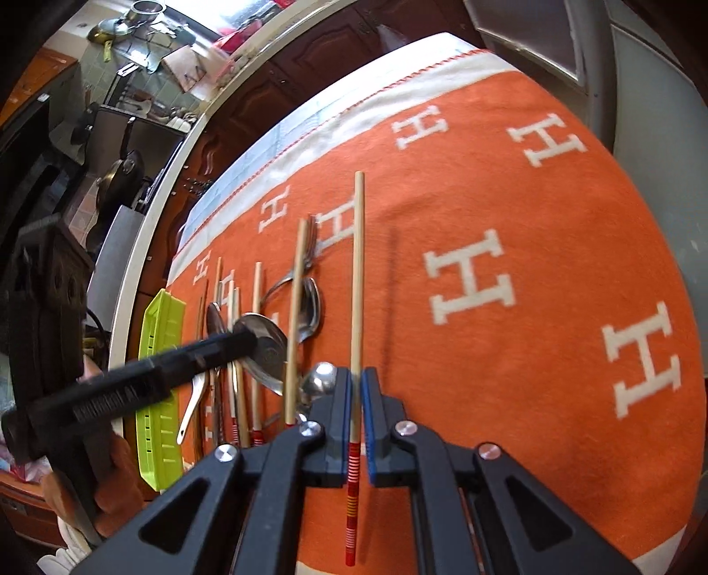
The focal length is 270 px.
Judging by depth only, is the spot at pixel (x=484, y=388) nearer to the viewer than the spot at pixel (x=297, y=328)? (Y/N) Y
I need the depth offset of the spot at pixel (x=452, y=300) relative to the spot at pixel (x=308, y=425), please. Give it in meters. 0.059 meters
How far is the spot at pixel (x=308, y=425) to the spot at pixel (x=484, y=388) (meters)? 0.086 meters
